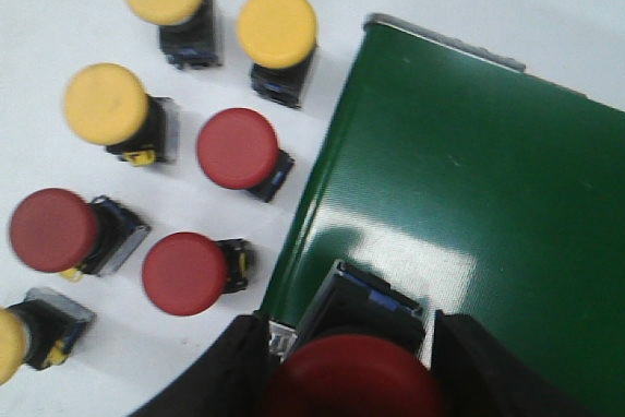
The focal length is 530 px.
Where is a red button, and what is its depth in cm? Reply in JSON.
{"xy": [55, 229], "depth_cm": 24.2}
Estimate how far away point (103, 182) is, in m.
0.317
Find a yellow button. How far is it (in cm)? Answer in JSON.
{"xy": [13, 336], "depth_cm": 24.1}
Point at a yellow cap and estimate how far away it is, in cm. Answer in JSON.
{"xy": [277, 22], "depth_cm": 25.0}
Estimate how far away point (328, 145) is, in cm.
25.5
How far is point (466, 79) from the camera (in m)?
0.255
